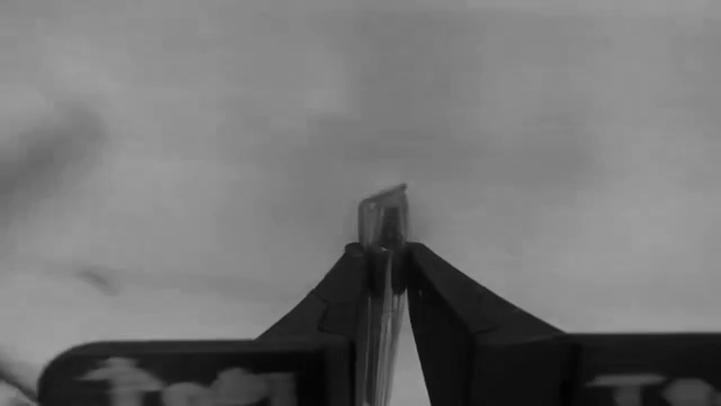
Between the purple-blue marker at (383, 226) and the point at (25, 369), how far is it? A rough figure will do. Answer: Roughly 17 centimeters in a straight line.
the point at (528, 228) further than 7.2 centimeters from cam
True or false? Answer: true
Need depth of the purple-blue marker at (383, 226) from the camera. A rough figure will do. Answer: Roughly 10 centimeters.
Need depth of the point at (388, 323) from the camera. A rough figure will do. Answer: Roughly 11 centimeters.
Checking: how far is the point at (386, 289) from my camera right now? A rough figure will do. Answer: Approximately 10 centimeters.
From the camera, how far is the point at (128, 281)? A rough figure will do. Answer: Its depth is about 13 centimeters.
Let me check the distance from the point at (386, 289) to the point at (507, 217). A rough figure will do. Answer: Approximately 4 centimeters.
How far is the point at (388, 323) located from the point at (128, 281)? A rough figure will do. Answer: The distance is about 9 centimeters.
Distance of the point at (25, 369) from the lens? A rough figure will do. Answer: The depth is 15 centimeters.
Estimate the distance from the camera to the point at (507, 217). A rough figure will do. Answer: 11 centimeters or so.
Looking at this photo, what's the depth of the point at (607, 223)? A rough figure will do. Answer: Around 11 centimeters.
